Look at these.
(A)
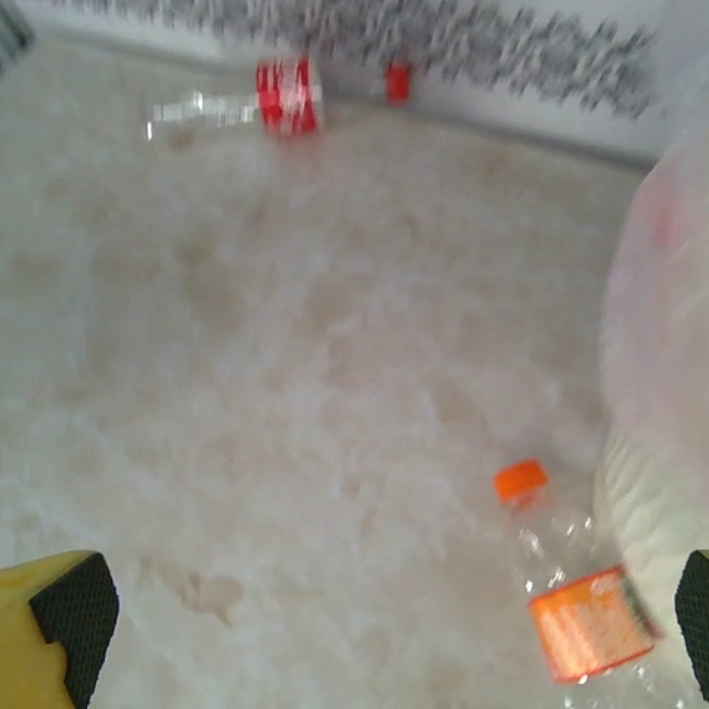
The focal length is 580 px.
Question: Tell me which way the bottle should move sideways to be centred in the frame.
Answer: left

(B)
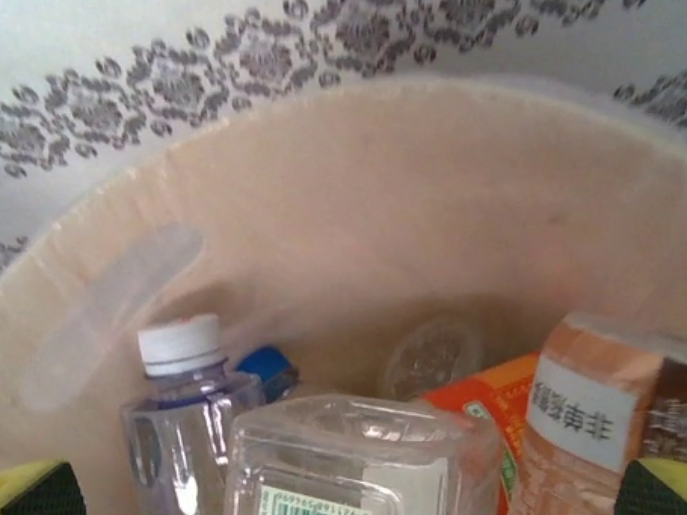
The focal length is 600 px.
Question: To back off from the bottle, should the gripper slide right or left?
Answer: right

